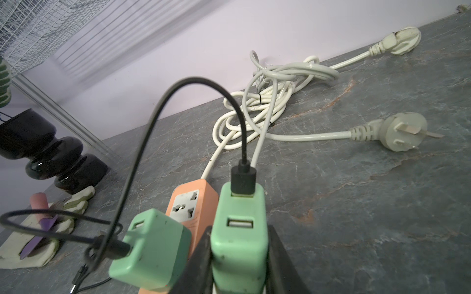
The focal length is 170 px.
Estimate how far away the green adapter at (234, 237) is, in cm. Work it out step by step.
Real size ≈ 2.5 cm
Endpoints: (210, 237), (267, 238)
Apparent size = √((267 - 210)² + (238 - 237)²) = 57 px
Depth = focal length · real size / apparent size = 170 · 2.5 / 57 = 7.5 cm
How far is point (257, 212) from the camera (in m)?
0.080
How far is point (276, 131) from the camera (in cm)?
25.2
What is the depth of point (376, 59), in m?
0.270
